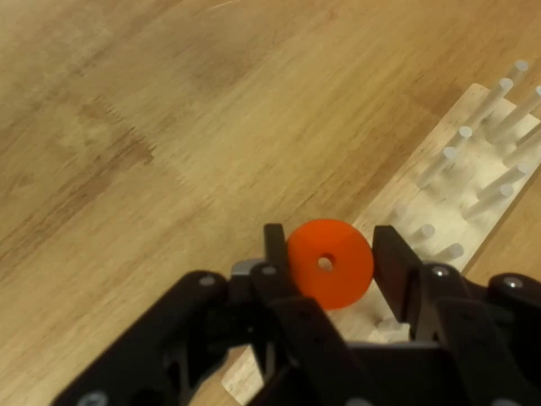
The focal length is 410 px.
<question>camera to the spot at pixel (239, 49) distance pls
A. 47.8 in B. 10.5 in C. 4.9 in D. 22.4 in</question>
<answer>B</answer>
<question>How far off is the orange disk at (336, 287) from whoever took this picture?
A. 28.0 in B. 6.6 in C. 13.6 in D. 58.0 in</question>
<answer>B</answer>
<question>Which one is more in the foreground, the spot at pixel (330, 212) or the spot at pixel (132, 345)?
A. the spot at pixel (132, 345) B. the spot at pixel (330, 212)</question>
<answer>A</answer>
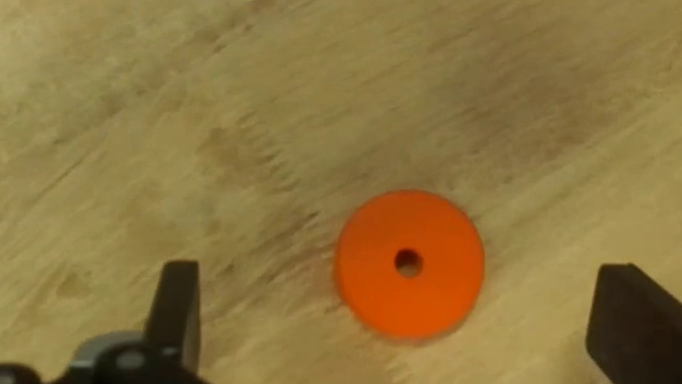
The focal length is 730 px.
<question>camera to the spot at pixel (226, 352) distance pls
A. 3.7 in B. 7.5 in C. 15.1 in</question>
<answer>B</answer>
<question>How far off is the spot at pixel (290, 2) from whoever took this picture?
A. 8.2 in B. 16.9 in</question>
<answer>A</answer>
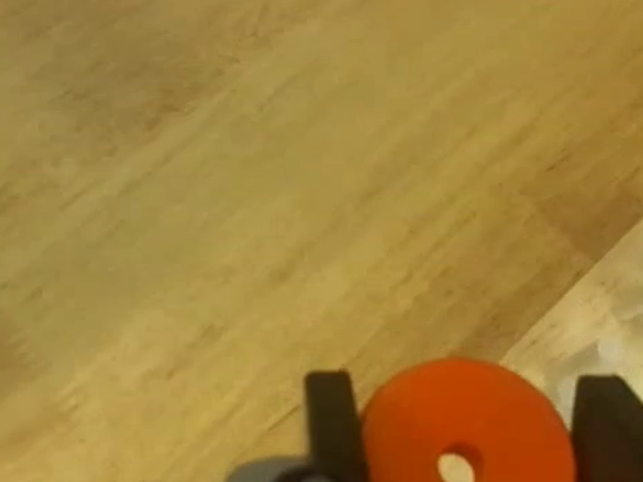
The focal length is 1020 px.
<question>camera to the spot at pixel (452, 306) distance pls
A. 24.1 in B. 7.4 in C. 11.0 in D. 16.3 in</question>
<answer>C</answer>
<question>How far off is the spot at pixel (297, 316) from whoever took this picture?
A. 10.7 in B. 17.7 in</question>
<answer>A</answer>
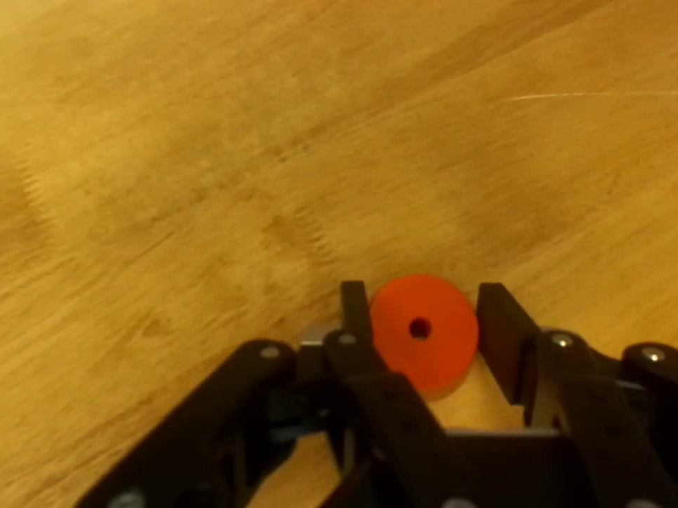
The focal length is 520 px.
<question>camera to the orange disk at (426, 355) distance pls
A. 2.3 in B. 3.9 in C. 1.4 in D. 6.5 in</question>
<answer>D</answer>
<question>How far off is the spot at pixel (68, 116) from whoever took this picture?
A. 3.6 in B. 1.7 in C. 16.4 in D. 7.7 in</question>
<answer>D</answer>
